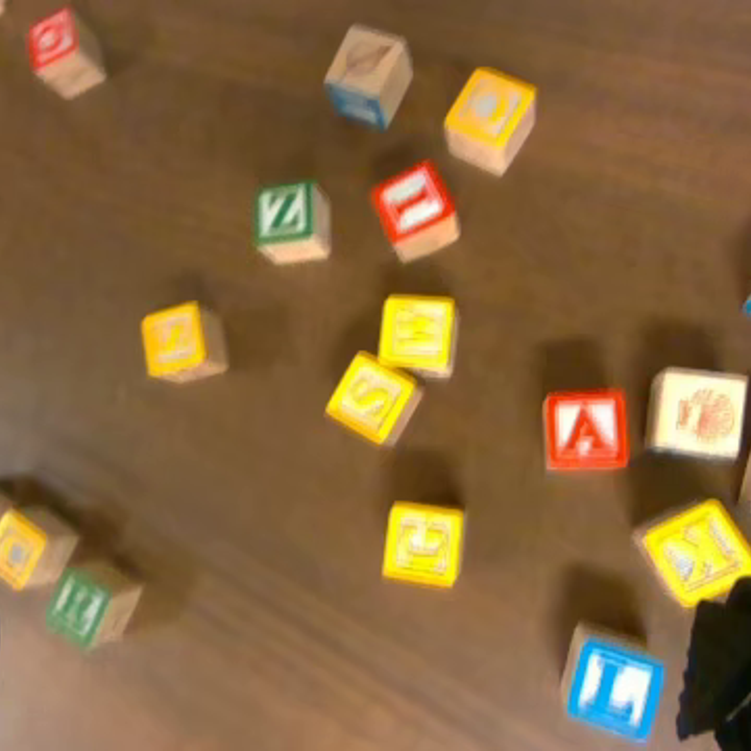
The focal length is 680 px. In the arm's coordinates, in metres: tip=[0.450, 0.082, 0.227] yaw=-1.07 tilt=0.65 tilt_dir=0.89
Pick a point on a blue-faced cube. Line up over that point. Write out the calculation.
Blue-faced cube: pixel (612, 670)
Going straight down, the gripper lands at: (441, 532)
Offset right in the image ≈ 0.065 m
Offset up in the image ≈ -0.052 m
Image right, in the arm's axes = (cos(yaw), sin(yaw)) = (cos(-1.07), sin(-1.07)) = (0.480, -0.877)
Image up, in the arm's axes = (-sin(yaw), cos(yaw)) = (0.877, 0.480)
Move = offset right × image right + offset up × image up = 0.065 × (0.480, -0.877) + (-0.052) × (0.877, 0.480) = (-0.014, -0.082) m
New position = tip + move = (0.450, 0.082) + (-0.014, -0.082) = (0.436, 0.000) m
Length of the move = √((-0.014)² + (-0.082)²) = 0.083 m
Lined up already (within 0.02 m)? 0.083 ≥ 0.02, so no
